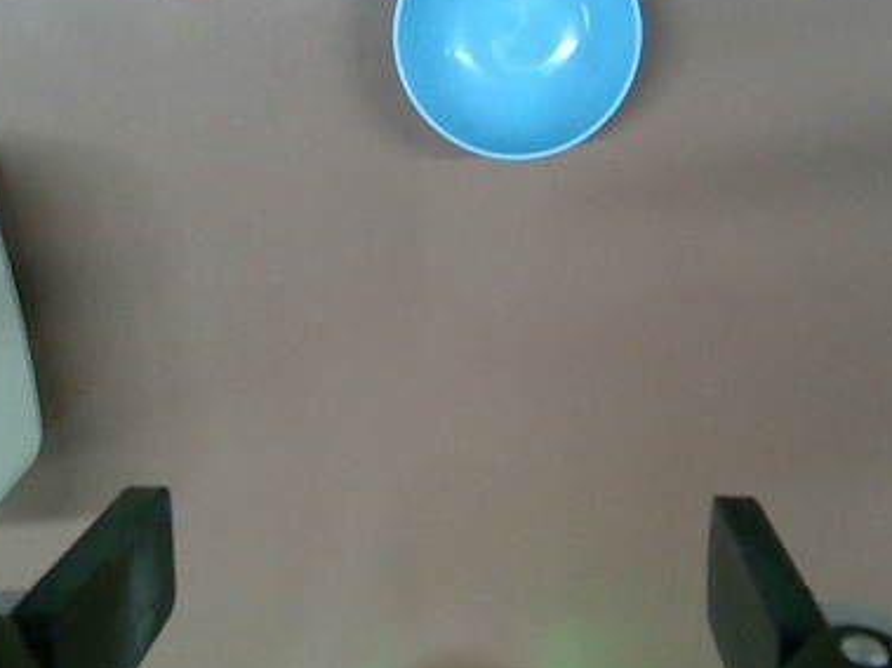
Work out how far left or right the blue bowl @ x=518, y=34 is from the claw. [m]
Right by 0.021 m.
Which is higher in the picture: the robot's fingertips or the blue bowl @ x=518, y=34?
The blue bowl @ x=518, y=34.
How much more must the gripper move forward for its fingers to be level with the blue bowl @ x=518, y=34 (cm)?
39.1 cm.
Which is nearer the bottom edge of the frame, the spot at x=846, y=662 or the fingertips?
The spot at x=846, y=662.
